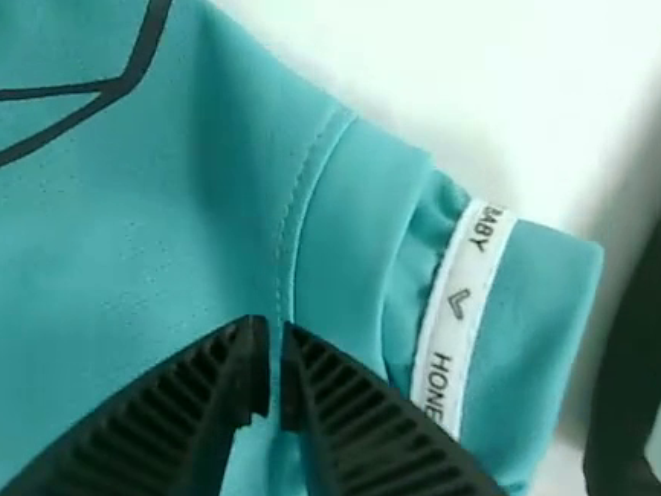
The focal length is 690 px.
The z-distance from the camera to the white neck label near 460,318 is 147 millimeters.
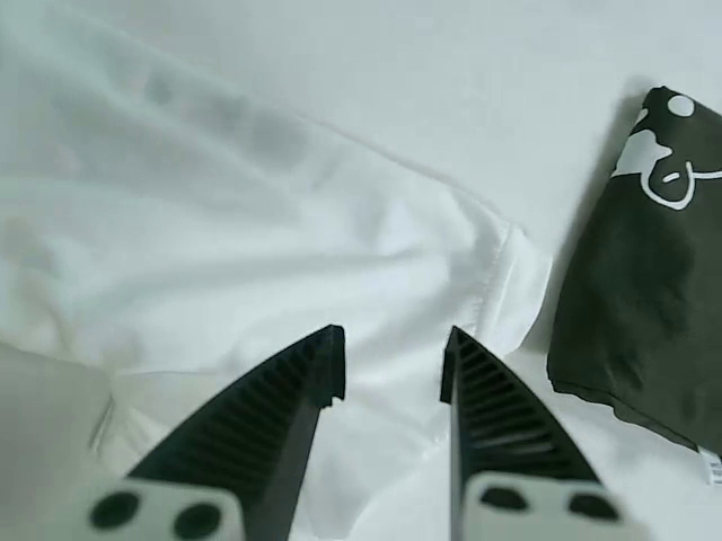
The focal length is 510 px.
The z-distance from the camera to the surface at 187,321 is 233 millimeters.
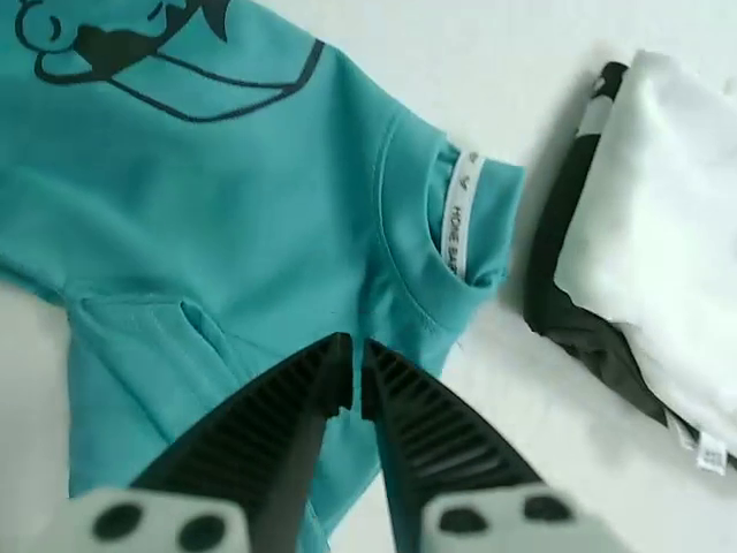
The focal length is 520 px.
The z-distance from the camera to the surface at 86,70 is 204 millimeters.
